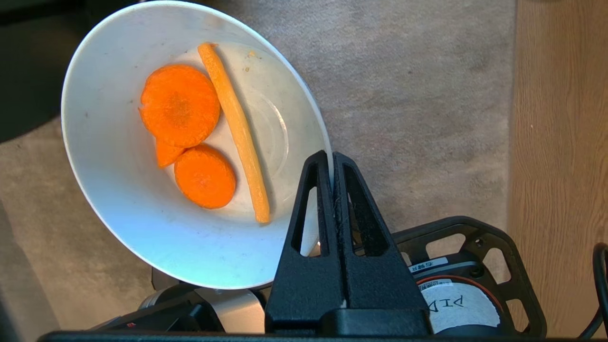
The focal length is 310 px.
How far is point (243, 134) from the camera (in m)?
0.15
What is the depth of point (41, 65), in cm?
35.2
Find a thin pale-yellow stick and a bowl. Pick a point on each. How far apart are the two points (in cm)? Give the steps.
Thin pale-yellow stick: at (220, 80), depth: about 14.2 cm
Bowl: at (210, 247), depth: about 16.0 cm
Difference in the image plane: about 8.3 cm
Depth difference = 16.0 - 14.2 = 1.8 cm
Total distance = sqrt(difference in the image plane^2 + depth difference^2) = sqrt(8.3^2 + 1.8^2) = 8.5 cm
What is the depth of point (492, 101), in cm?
69.5
